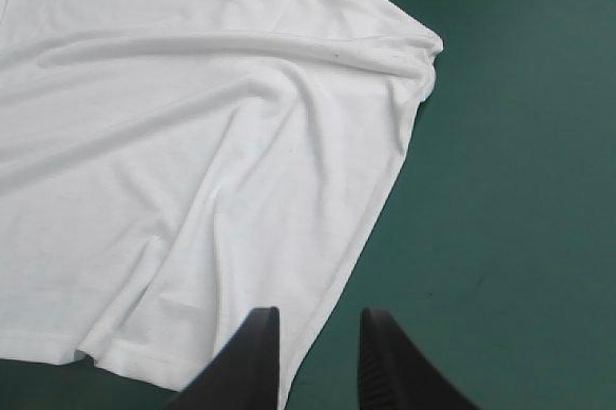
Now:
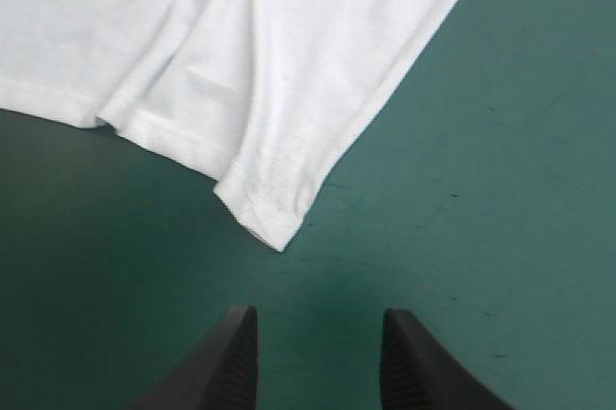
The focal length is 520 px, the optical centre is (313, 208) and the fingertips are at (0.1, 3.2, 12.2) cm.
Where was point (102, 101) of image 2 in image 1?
[81, 336]
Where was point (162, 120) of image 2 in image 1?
[137, 346]
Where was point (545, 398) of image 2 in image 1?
out of view
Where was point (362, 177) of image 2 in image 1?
[328, 372]
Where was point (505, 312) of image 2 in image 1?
out of view
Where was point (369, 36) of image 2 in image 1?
[315, 248]
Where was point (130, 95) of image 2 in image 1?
[107, 326]
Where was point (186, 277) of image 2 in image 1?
out of view
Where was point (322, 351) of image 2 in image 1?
out of view
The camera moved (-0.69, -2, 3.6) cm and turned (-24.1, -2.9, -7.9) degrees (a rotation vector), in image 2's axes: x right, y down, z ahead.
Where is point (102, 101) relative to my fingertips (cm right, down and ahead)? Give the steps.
Match in image 1: (81, 336)
Lens distortion: small, but there's too little parallax to triangulate reliably
Estimated depth ~ 32.0 cm
Right of the camera ~ -12.8 cm
Down from the camera ~ -6.5 cm
Offset = (right, down, depth) - fingertips = (-12.8, -6.5, 32.0) - (0.1, 3.2, 12.2) = (-12.9, -9.7, 19.8) cm
Would the fingertips close on that exact spot? no
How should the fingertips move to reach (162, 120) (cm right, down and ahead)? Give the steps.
Match in image 1: (137, 346)
Lens distortion: small, but there's too little parallax to triangulate reliably
Estimated depth ~ 31.8 cm
Right of the camera = (x - centre x) * depth / focal length = (162 - 313) * 31.8 / 520 = -9.2 cm
Down from the camera = (y - centre y) * depth / focal length = (120 - 208) * 31.8 / 520 = -5.4 cm
Offset = (right, down, depth) - fingertips = (-9.2, -5.4, 31.8) - (0.1, 3.2, 12.2) = (-9.3, -8.6, 19.6) cm
Would the fingertips close on that exact spot? no
